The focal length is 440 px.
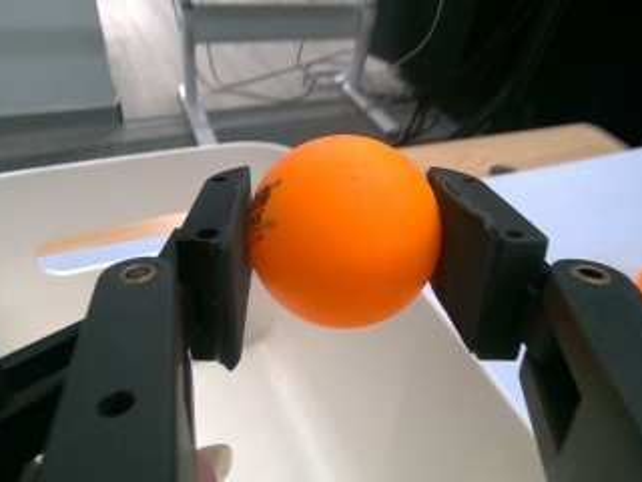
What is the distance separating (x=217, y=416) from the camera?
26.1cm

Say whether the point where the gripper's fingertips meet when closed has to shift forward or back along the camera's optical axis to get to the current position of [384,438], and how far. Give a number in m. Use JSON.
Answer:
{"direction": "forward", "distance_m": 0.098}

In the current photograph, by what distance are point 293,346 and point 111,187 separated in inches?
5.91

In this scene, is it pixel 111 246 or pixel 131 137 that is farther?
pixel 131 137

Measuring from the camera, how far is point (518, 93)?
61.25 inches

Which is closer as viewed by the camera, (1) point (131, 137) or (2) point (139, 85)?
(1) point (131, 137)

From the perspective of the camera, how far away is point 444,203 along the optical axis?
0.101 m

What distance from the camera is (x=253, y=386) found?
27.8 cm

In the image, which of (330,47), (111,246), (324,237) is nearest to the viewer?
(324,237)

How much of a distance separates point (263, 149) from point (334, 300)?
0.444 ft

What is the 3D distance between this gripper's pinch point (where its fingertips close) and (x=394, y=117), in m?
2.075

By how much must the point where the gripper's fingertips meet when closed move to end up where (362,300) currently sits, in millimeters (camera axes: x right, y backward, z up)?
(7, 12, -18)

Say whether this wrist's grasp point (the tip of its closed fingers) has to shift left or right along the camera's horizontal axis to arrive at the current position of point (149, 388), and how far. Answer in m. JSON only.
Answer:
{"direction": "left", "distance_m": 0.023}

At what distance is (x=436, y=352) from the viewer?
6.31 inches

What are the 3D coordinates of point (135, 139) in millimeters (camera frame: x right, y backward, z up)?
(-699, -1617, 381)

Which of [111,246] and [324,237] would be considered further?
[111,246]

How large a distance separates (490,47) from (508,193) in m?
1.479

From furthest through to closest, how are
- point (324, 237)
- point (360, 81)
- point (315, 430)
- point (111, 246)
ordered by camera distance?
point (360, 81) > point (111, 246) > point (315, 430) > point (324, 237)

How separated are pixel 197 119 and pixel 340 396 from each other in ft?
5.370

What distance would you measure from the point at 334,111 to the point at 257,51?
70.3 centimetres

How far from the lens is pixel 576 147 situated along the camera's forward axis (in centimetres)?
64.2

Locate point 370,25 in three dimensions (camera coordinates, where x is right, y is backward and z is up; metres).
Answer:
(0.216, -1.928, 0.956)

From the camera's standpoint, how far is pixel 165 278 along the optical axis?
7.3cm

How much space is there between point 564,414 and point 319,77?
2.374 meters

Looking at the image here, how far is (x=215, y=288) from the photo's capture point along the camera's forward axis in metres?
0.081

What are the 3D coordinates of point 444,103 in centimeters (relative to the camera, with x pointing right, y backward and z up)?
(56.7, -201.5, 63.3)

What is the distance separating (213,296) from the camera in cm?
8.1
